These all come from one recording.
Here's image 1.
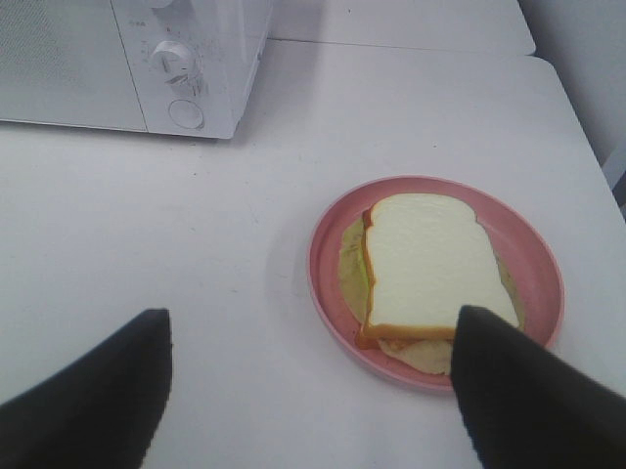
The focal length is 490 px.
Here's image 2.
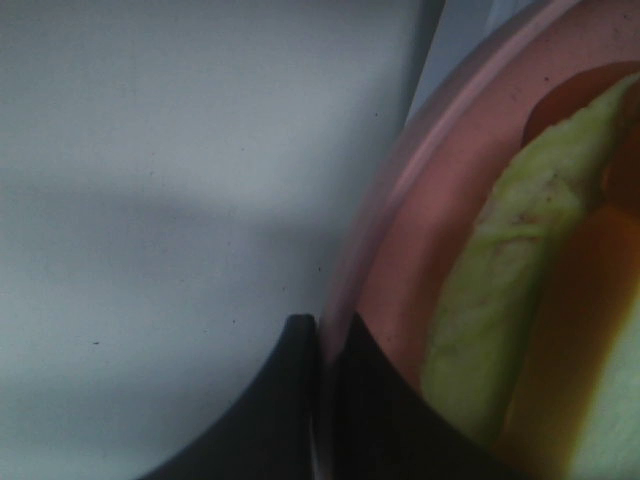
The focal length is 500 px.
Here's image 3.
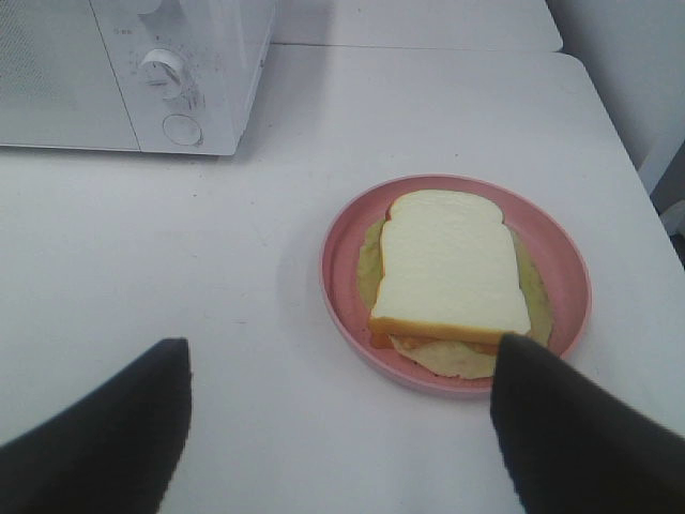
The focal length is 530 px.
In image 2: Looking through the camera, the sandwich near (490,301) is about 4.6 inches away.
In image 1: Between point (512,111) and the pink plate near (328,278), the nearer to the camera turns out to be the pink plate near (328,278).
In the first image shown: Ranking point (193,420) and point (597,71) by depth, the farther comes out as point (597,71).
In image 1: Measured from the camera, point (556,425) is 3.1 inches away.
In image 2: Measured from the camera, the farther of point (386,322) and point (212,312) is point (212,312).
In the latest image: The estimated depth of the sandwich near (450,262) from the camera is 15.4 inches.
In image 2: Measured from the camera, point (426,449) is 2.6 inches away.
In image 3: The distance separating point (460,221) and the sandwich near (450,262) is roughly 1.8 inches.
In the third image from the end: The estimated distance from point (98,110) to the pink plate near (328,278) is 12.0 inches.
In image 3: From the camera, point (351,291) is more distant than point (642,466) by 14.0 inches.
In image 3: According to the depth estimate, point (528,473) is 4.1 inches from the camera.
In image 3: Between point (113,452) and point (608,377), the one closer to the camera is point (113,452).
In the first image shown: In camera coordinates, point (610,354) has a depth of 15.4 inches.
